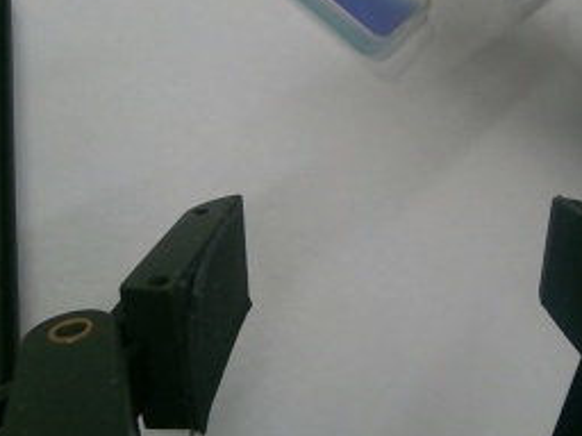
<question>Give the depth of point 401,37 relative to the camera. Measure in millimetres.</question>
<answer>259 mm</answer>
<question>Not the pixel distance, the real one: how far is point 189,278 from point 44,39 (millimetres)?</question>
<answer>142 mm</answer>
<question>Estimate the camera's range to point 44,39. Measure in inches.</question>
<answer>7.0 in</answer>
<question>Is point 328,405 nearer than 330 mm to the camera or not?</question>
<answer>yes</answer>
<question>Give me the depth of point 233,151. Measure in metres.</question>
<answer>0.185 m</answer>
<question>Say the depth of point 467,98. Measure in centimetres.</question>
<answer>25.7 cm</answer>
